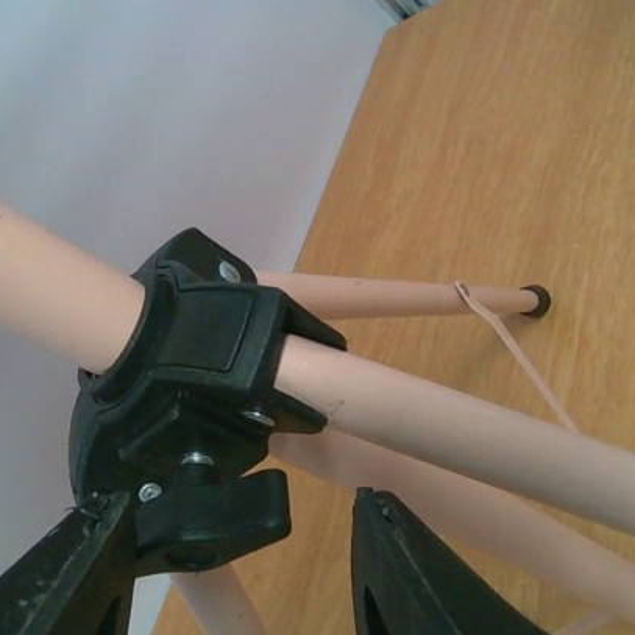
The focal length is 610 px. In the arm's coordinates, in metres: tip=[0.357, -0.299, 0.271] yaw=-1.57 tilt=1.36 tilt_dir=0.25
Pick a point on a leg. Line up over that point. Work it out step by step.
Leg: at (216, 593)
Spot straight below the gripper: (244, 523)
Error right in the picture ≈ -0.044 m
Error up in the picture ≈ 0.009 m (measured in the arm's xy plane; from this camera angle, the point appears below the landing spot)
Picture right, in the arm's axes = (cos(yaw), sin(yaw)) = (cos(-1.57), sin(-1.57)) = (0.001, -1.000)
Picture up, in the arm's axes = (-sin(yaw), cos(yaw)) = (1.000, 0.001)
Move = error right × picture right + error up × picture up = -0.044 × (0.001, -1.000) + 0.009 × (1.000, 0.001) = (0.009, 0.044) m
Goal = tip + move = (0.357, -0.299) + (0.009, 0.044) = (0.366, -0.255) m
Distance to move = √(0.009² + 0.044²) = 0.045 m
Lined up to begin with (within 0.02 m)? 0.045 ≥ 0.02, so no
